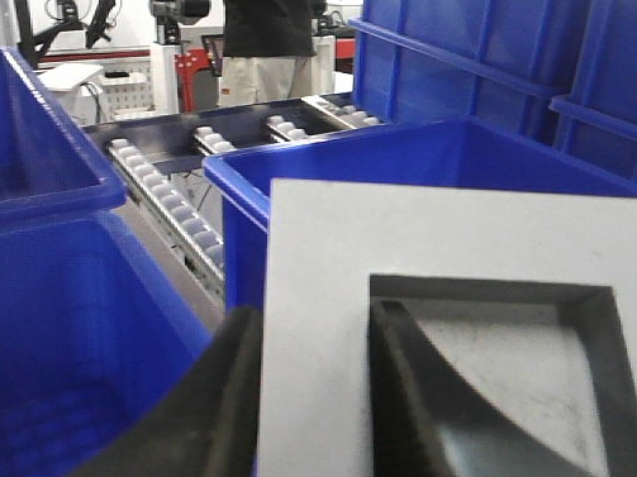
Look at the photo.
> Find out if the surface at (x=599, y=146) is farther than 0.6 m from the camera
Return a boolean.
true
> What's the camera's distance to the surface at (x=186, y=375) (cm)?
9.1 cm
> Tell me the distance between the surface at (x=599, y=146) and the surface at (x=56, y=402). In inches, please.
27.2 in
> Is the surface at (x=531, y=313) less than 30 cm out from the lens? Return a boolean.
true
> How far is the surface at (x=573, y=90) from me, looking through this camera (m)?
0.804 m
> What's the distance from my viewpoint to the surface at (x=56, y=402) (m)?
0.525 m
